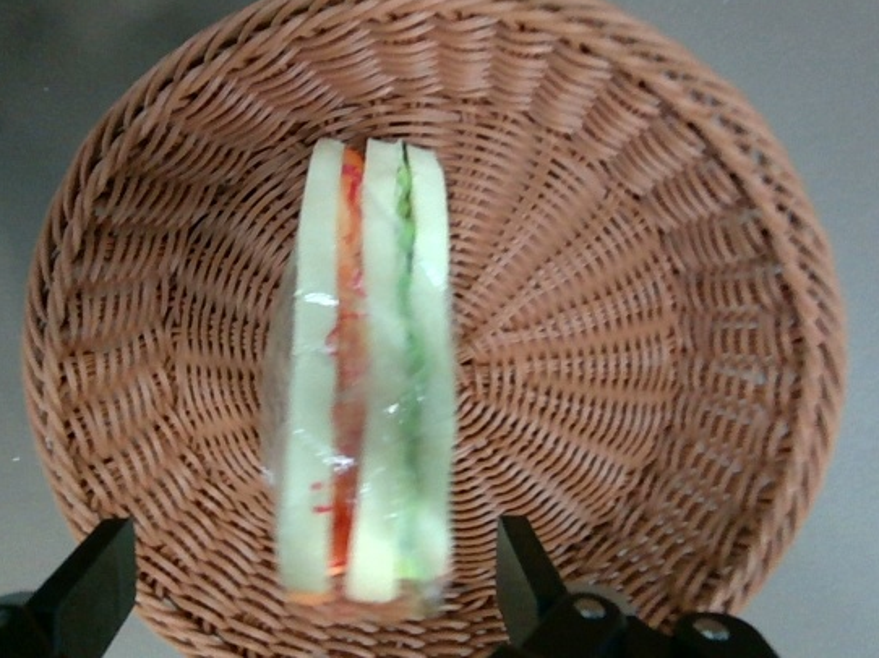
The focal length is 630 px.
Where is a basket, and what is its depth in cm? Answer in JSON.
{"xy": [659, 302], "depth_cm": 25.3}
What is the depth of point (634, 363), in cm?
25.9
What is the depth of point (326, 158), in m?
0.223
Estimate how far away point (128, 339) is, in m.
0.252
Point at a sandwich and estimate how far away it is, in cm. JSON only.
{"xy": [364, 375], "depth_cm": 18.2}
